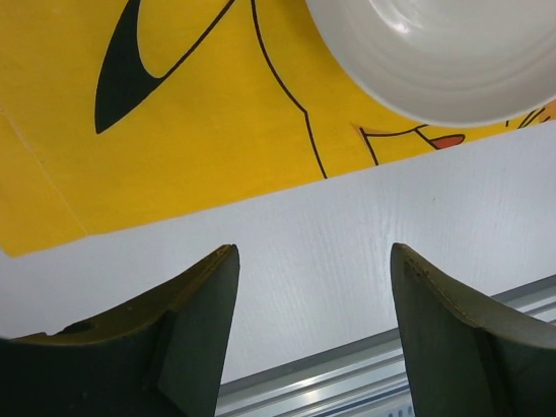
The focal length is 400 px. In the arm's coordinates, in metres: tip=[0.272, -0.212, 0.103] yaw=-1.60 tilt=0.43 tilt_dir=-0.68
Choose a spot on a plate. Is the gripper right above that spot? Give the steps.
Plate: at (468, 29)
Going straight down, the gripper lands at: (272, 159)
Offset right in the picture ≈ 0.107 m
Offset up in the picture ≈ 0.065 m
Picture right, in the arm's axes = (cos(yaw), sin(yaw)) = (cos(-1.60), sin(-1.60)) = (-0.029, -1.000)
Picture up, in the arm's axes = (-sin(yaw), cos(yaw)) = (1.000, -0.029)
Move = offset right · picture right + offset up · picture up = 0.107 · (-0.029, -1.000) + 0.065 · (1.000, -0.029) = (0.062, -0.109) m
Goal = tip + move = (0.272, -0.212) + (0.062, -0.109) = (0.334, -0.321) m
Distance to move = √(0.062² + (-0.109)²) = 0.125 m
Lined up (within 0.02 m)? 0.125 ≥ 0.02, so no
